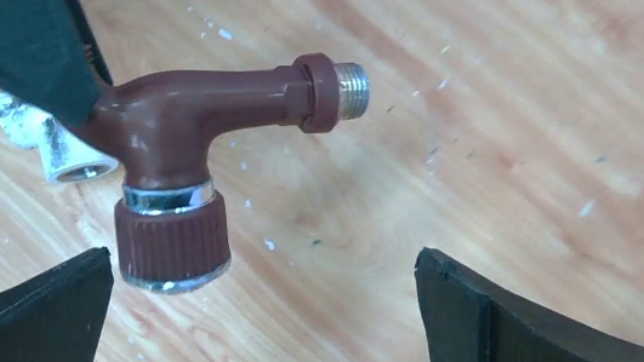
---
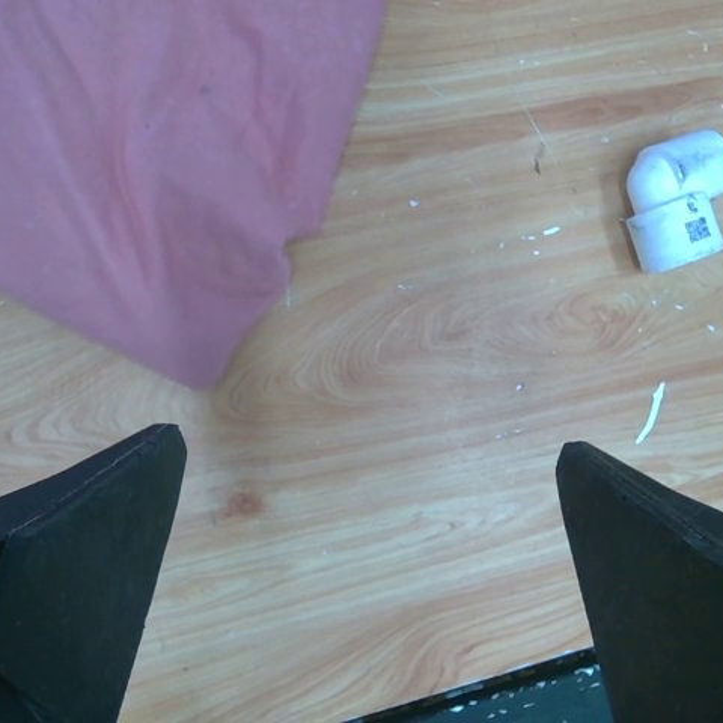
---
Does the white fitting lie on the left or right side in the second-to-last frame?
Left
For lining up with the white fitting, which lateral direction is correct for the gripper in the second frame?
Right
